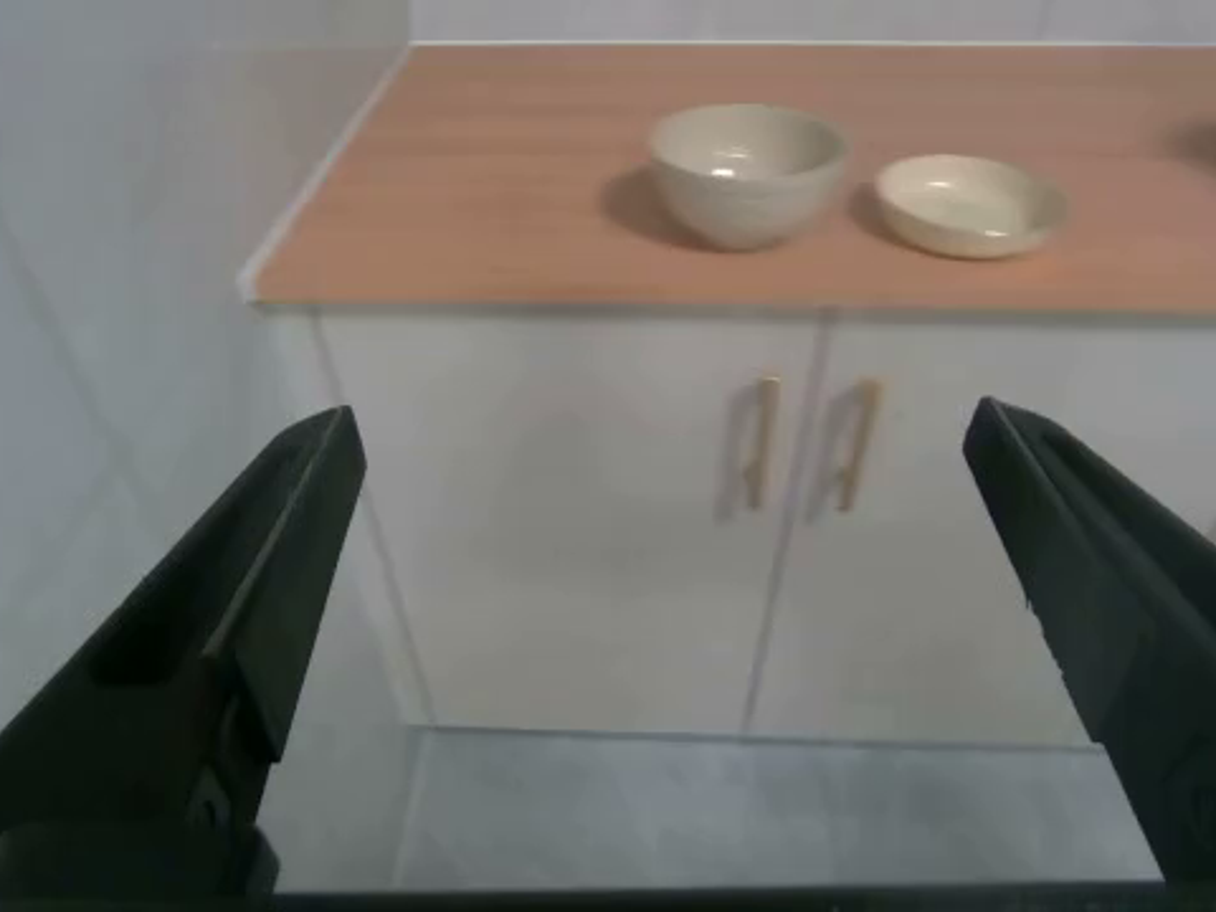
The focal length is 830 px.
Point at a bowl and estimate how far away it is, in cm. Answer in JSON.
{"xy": [743, 193], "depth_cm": 54.7}
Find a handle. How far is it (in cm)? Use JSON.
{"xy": [849, 472], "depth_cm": 70.1}
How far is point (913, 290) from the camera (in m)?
0.57
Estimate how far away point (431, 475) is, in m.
0.72
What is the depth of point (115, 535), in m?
0.45
